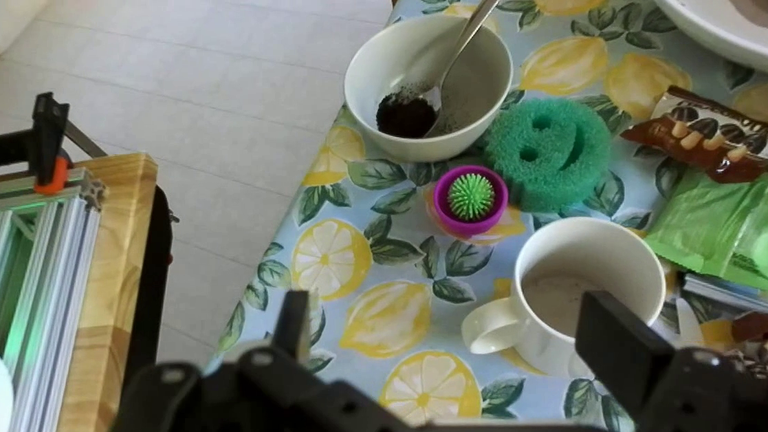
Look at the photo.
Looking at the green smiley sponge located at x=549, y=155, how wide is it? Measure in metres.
About 0.091 metres across.
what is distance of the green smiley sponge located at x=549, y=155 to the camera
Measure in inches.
Around 16.1 inches.
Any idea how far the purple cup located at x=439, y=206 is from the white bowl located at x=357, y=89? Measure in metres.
It comes to 0.137 metres.
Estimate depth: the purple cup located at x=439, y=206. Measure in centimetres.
I'd estimate 42.2 centimetres.
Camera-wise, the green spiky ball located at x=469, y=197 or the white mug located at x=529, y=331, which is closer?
Should be the white mug.
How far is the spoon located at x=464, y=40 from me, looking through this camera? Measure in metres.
The camera is 0.451 metres from the spoon located at x=464, y=40.
